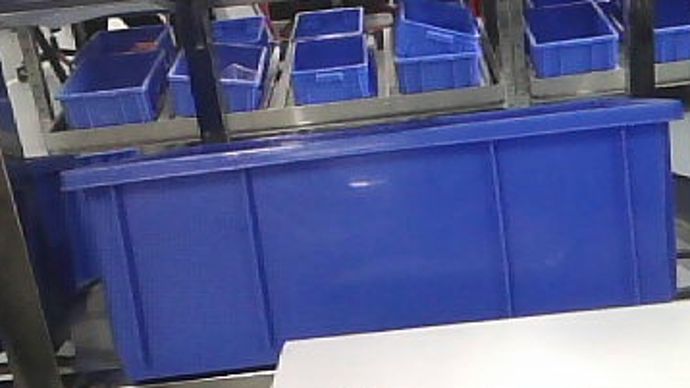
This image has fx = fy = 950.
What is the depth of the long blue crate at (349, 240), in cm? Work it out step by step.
Physical size ≈ 44.0 cm
Opposite edges: (105, 276), (670, 194)
Size in pixels = √((670 − 105)² + (276 − 194)²) = 571 px
Depth = focal length × physical size ÷ size in pixels = 950 × 44.0 ÷ 571 = 73.2 cm
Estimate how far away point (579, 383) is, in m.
0.585
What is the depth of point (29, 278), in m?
0.737
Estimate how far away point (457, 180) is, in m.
0.722
